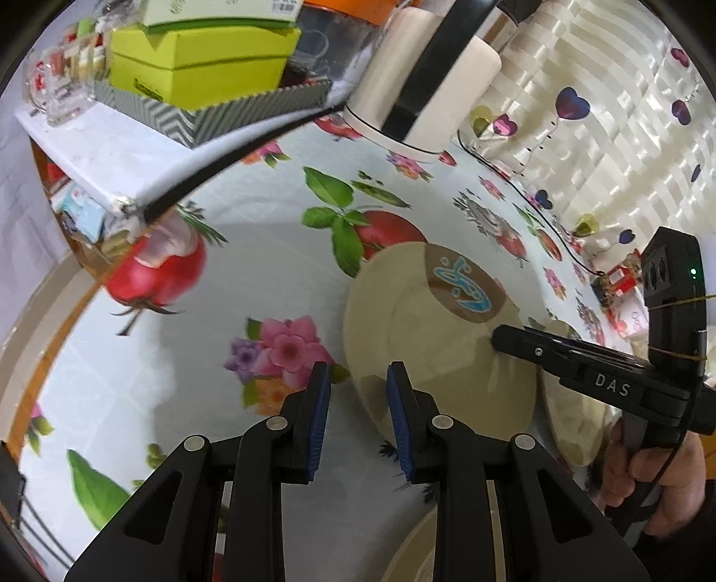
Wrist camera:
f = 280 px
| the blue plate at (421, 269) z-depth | no blue plate visible |
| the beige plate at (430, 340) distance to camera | 15.7 centimeters |
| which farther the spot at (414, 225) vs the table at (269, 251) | the spot at (414, 225) |
